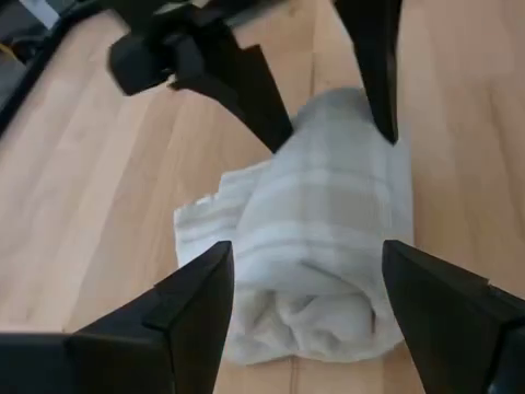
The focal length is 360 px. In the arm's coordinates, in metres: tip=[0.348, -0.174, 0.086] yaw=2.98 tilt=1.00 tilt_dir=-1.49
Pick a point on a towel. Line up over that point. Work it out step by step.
Towel: pixel (306, 209)
Spot straight below the gripper: (346, 319)
Gap right in the picture ≈ -0.006 m
Gap up in the picture ≈ 0.038 m
Picture right, in the arm's axes = (cos(yaw), sin(yaw)) = (cos(2.98), sin(2.98)) = (-0.987, 0.161)
Picture up, in the arm's axes = (-sin(yaw), cos(yaw)) = (-0.161, -0.987)
Move = gap right * picture right + gap up * picture up = -0.006 * (-0.987, 0.161) + 0.038 * (-0.161, -0.987) = (0.000, -0.038) m
Goal = tip + move = (0.348, -0.174) + (0.000, -0.038) = (0.348, -0.212) m
Distance to move = sqrt(0.000^2 + (-0.038)^2) = 0.038 m
Lined up before the move (within 0.02 m)? 0.038 >= 0.02, so no
